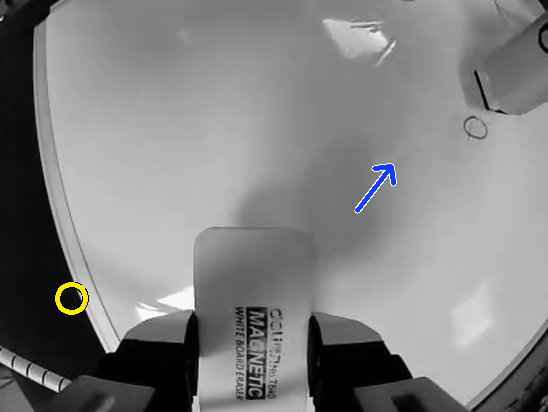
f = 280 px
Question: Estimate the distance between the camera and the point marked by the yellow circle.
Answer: It's 0.166 m away.

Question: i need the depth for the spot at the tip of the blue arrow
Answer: Roughly 0.193 m from the viewpoint.

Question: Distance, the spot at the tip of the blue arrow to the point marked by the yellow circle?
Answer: Close to 0.262 m.

